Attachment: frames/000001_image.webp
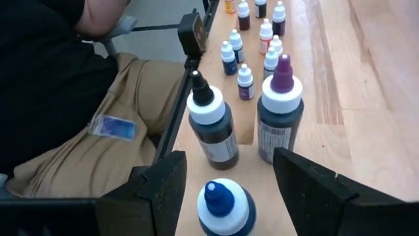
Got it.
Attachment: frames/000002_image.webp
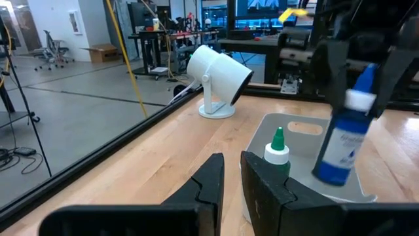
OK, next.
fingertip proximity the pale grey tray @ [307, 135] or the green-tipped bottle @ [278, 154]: the green-tipped bottle
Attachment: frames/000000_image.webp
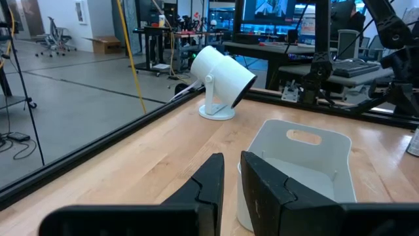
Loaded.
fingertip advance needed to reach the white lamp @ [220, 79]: 17.1 inches
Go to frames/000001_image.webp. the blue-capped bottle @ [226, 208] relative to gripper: left: 0.1 inches, then down: 0.8 inches, then back: 0.6 inches
